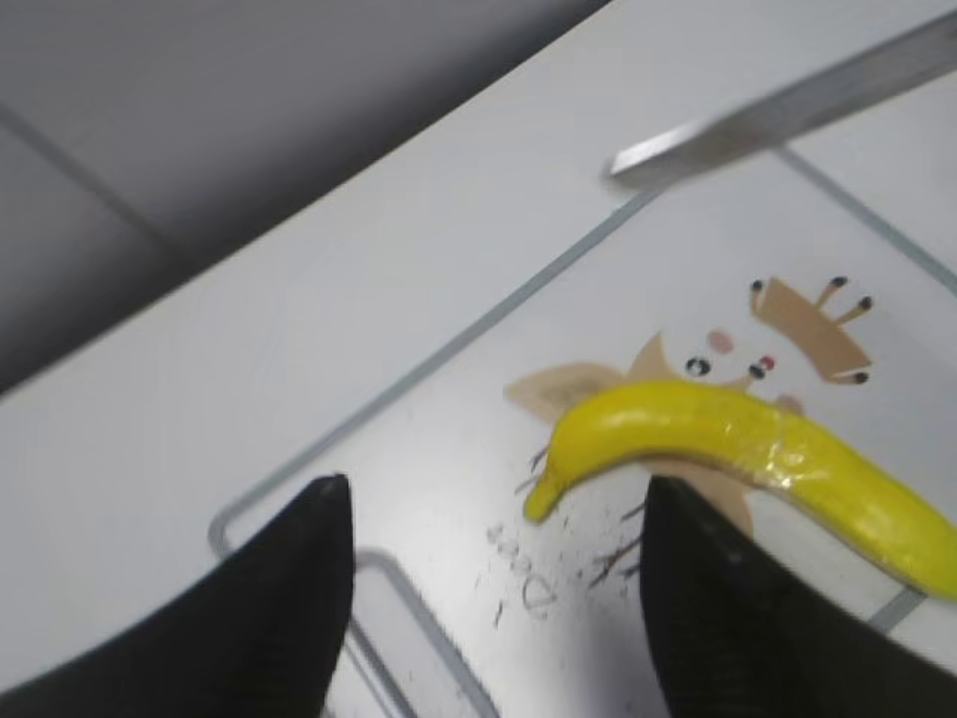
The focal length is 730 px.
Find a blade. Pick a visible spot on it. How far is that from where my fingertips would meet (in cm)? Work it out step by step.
Where the fingertips would meet: at (493, 528), depth ≈ 12.0 cm
Blade: at (778, 112), depth ≈ 42.2 cm
Ahead = object depth - fingertip depth = 42.2 - 12.0 = 30.2 cm
Right of the fingertips ≈ 16.8 cm
Down from the fingertips ≈ -15.8 cm
Straight-line distance = √(ahead² + right² + down²) = √(30.2² + 16.8² + (-15.8)²) = 38.0 cm
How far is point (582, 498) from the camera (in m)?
0.34
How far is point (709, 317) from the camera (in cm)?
37.6
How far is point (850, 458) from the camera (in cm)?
30.7
